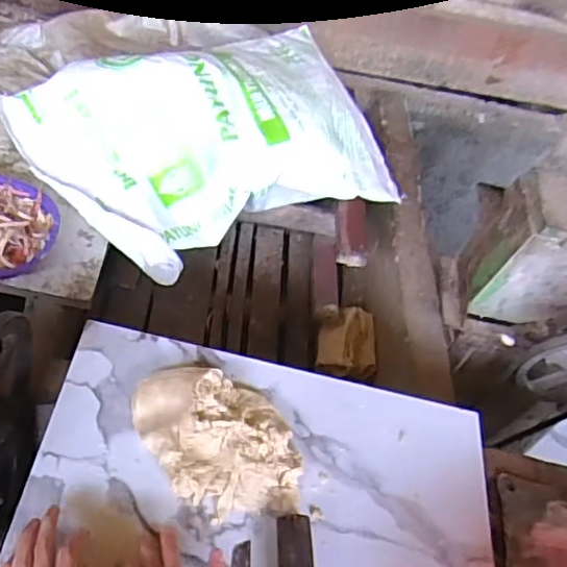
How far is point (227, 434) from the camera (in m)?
0.65
